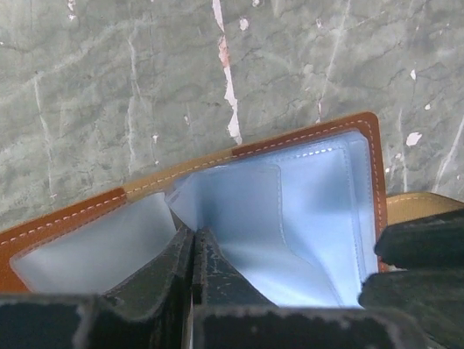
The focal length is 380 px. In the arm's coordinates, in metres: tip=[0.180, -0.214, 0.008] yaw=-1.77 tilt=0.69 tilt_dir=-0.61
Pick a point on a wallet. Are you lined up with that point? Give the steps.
Wallet: at (283, 195)
Going straight down, the gripper lands at: (192, 228)
Gap right in the picture ≈ 0.036 m
Gap up in the picture ≈ 0.013 m
Picture right, in the arm's axes = (cos(yaw), sin(yaw)) = (cos(-1.77), sin(-1.77)) = (-0.198, -0.980)
Picture up, in the arm's axes = (-sin(yaw), cos(yaw)) = (0.980, -0.198)
Move = gap right × picture right + gap up × picture up = 0.036 × (-0.198, -0.980) + 0.013 × (0.980, -0.198) = (0.006, -0.038) m
Target = tip + move = (0.180, -0.214) + (0.006, -0.038) = (0.186, -0.252) m
Distance to move = √(0.006² + (-0.038)²) = 0.038 m
Lined up (within 0.02 m)? 0.038 ≥ 0.02, so no
